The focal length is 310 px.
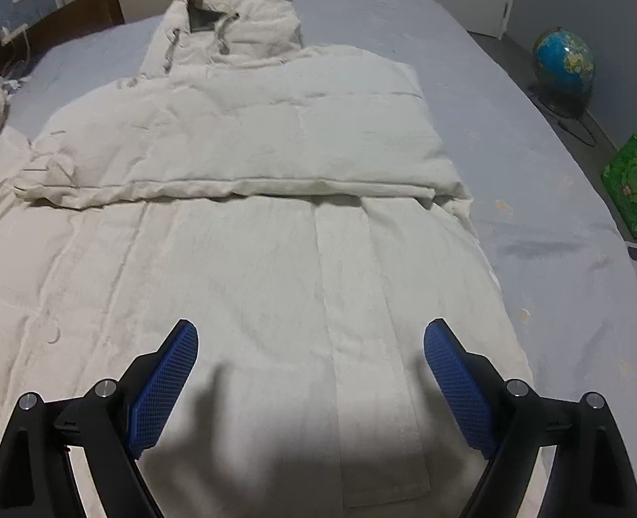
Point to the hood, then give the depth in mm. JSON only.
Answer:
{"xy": [233, 34], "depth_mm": 325}

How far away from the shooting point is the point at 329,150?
216 millimetres

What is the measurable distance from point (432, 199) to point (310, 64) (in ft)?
0.661

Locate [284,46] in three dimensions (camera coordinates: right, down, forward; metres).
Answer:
(-0.045, -0.284, 0.347)

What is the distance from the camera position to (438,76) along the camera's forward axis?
37.9 cm

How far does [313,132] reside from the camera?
8.90 inches

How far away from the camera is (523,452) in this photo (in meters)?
0.048

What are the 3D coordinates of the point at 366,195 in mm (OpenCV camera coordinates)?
(34, -44, 213)

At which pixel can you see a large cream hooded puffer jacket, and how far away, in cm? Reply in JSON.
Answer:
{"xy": [263, 267], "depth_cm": 18.1}

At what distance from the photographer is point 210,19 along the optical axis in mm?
397

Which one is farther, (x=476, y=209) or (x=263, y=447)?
(x=476, y=209)

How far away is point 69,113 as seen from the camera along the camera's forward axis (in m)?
0.326

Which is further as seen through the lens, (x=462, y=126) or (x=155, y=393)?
(x=462, y=126)

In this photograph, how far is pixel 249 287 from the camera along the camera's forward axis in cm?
17.3

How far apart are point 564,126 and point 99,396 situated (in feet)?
5.049

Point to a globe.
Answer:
(562, 59)

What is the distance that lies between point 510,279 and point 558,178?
0.170 meters

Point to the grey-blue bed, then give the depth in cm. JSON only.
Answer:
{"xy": [542, 226], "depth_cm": 22.9}

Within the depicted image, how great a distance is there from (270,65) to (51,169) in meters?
0.290

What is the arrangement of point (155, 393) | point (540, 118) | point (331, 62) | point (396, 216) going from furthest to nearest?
point (540, 118) → point (331, 62) → point (396, 216) → point (155, 393)

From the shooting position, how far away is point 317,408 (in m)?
0.130
